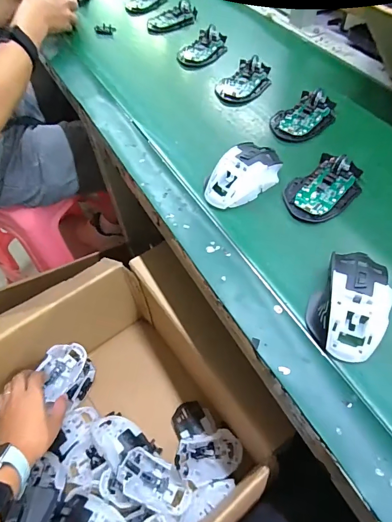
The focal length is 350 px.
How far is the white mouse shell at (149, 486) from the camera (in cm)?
53.3
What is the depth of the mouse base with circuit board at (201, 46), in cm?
65.8
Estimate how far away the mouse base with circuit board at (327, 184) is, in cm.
44.1
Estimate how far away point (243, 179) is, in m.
0.435
